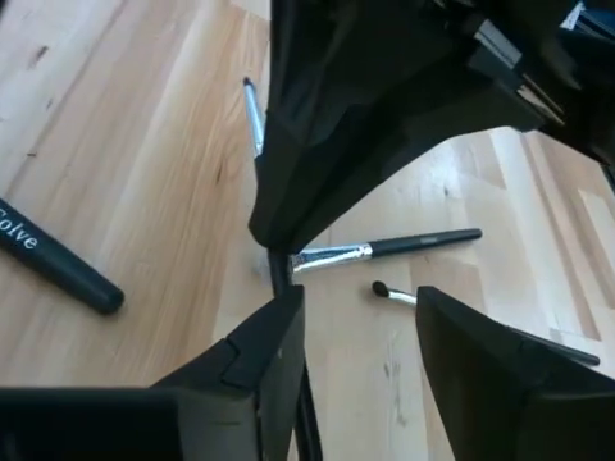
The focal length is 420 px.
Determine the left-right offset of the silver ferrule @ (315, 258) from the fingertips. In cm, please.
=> left by 1.5
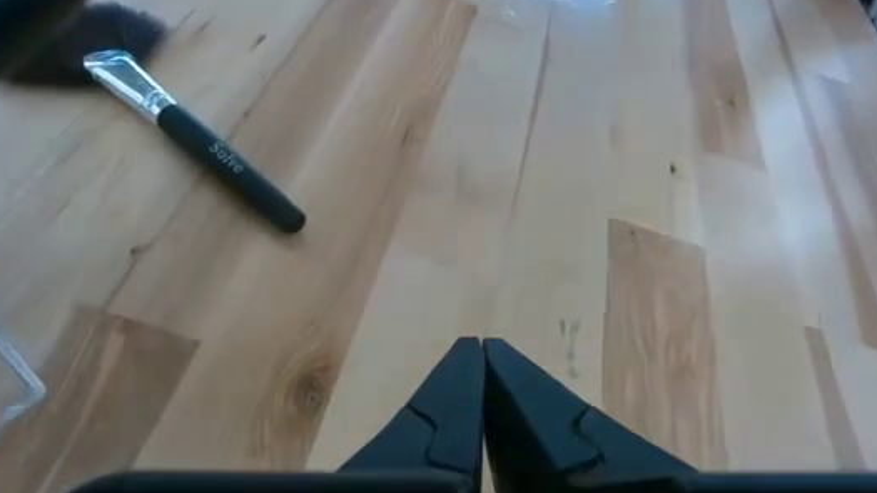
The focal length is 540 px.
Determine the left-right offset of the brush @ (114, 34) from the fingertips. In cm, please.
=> left by 15.4
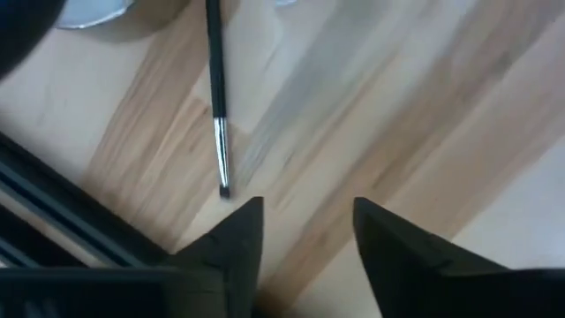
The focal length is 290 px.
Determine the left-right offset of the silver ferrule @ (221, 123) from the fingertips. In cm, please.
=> left by 4.8
